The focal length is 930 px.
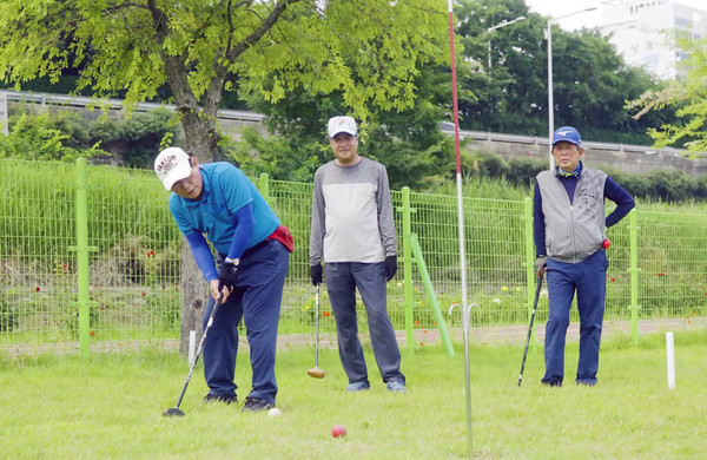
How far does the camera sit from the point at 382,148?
70.8 feet

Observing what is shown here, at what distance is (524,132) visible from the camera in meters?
47.6

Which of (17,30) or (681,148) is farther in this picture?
(681,148)

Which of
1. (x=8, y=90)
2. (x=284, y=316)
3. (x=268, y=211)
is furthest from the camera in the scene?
(x=8, y=90)

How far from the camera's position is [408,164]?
70.3 ft

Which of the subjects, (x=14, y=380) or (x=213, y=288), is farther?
(x=14, y=380)

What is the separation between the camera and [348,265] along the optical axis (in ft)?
23.4

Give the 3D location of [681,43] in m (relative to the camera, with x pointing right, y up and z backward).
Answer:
(6.33, 3.60, -17.88)

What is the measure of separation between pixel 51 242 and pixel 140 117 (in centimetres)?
1805

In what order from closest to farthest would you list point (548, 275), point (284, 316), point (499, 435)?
point (499, 435), point (548, 275), point (284, 316)

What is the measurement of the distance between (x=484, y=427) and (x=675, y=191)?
36406 millimetres

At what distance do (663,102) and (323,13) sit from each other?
10632 mm

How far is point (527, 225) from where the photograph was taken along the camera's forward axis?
11094 mm

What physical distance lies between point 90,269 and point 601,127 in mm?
47052

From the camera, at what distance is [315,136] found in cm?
2197

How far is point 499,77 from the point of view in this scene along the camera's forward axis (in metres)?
46.4

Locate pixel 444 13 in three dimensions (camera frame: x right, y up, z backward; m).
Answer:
(0.93, 2.20, -9.41)

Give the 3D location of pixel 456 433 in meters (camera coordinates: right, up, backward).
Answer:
(0.57, -1.11, -5.08)

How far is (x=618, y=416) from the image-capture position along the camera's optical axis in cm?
559

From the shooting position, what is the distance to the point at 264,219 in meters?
6.13

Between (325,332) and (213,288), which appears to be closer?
(213,288)

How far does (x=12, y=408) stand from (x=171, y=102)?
4.65 metres

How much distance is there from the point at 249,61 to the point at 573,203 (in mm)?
3964
